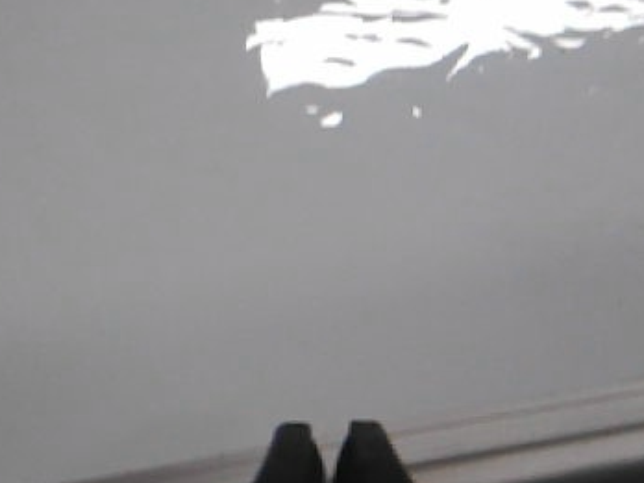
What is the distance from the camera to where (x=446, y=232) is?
0.208 meters

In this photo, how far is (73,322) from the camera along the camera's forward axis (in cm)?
20.0

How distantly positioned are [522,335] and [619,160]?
4.8 cm

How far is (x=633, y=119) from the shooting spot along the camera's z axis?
0.215 metres

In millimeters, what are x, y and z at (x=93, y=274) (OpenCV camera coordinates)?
(-51, 7, 203)

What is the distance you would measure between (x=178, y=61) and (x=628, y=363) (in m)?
0.124

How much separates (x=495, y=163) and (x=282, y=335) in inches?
2.51

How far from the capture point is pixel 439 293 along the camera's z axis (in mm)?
204

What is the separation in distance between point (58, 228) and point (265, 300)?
0.049 m

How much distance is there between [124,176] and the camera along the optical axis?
0.684ft

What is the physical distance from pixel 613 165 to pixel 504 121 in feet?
0.089

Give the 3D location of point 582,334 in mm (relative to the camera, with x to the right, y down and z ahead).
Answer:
(58, 21, 203)

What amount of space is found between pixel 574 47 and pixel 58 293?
0.438ft

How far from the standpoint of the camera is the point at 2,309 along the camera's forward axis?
0.658 feet

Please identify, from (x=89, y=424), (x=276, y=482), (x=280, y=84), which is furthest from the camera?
(x=280, y=84)

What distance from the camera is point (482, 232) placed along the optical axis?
208 mm

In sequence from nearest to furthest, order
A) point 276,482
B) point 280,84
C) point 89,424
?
point 276,482 → point 89,424 → point 280,84

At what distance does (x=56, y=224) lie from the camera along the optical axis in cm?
20.5

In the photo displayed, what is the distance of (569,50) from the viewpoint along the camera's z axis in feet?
0.720

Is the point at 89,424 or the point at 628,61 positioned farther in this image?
the point at 628,61

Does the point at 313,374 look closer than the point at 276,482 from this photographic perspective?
No

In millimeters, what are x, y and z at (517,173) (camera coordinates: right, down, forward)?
(45, -16, 212)
